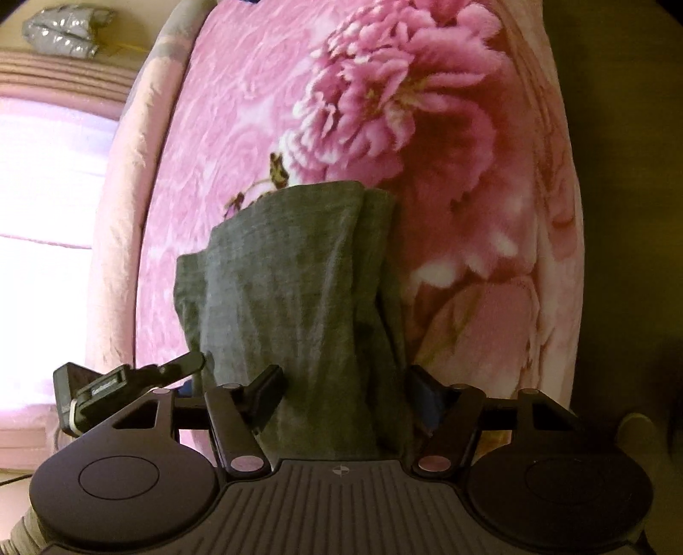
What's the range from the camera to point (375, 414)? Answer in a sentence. By my estimate, point (375, 414) is 5.6 in from the camera.
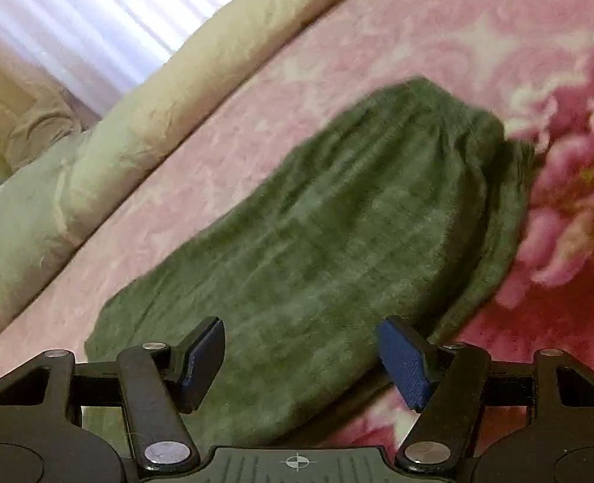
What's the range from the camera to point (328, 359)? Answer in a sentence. By my estimate, point (328, 359) is 7.1 in from the camera.
